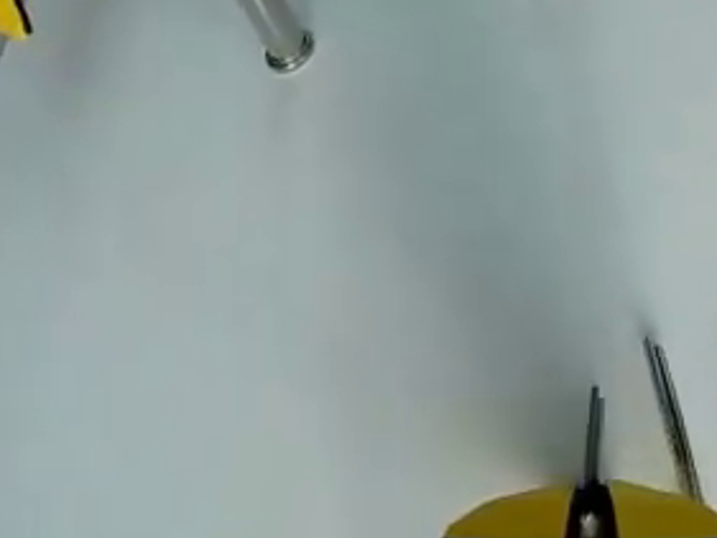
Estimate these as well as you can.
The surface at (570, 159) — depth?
About 5.5 inches
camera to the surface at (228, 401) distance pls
About 6.0 inches
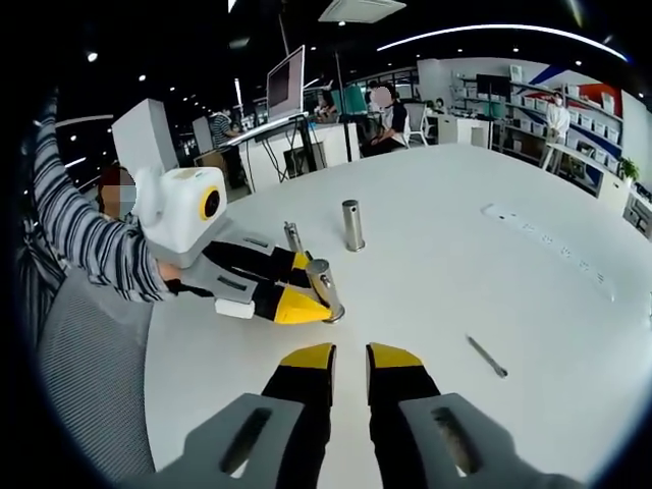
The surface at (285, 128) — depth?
About 24.8 inches
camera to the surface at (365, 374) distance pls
About 6.0 inches
